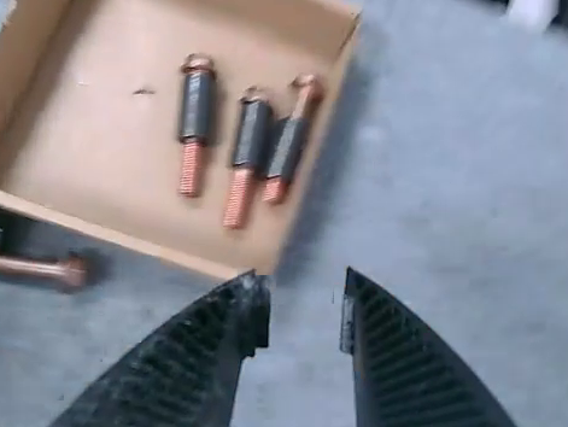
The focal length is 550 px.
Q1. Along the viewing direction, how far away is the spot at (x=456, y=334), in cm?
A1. Roughly 28.7 cm

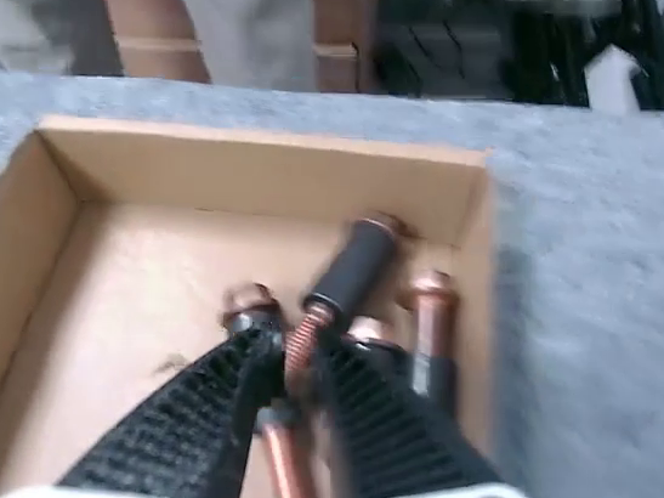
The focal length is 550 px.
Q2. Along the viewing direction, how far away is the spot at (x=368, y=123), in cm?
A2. Roughly 21.9 cm

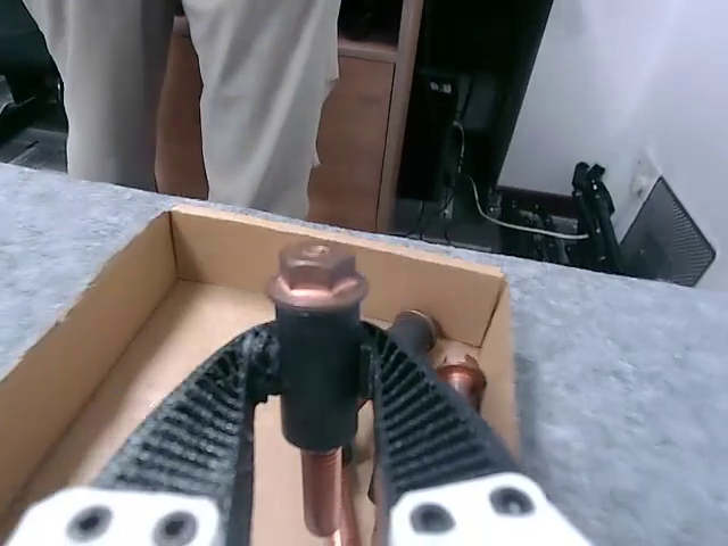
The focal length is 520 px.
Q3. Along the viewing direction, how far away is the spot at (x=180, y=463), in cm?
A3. Roughly 8.4 cm

